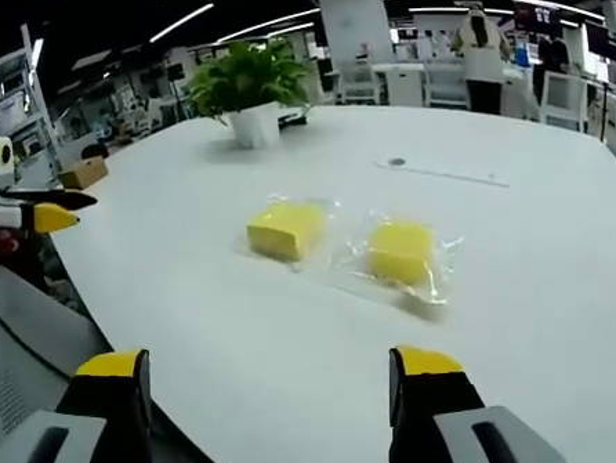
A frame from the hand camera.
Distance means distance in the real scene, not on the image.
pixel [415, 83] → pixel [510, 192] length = 2812 millimetres
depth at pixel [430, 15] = 4433 millimetres
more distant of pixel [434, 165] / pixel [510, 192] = pixel [434, 165]
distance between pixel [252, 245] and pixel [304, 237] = 98 millimetres
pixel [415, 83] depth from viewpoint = 2686 millimetres
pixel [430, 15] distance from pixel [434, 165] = 6224 millimetres
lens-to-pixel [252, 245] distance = 436 millimetres
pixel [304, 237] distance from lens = 382 millimetres
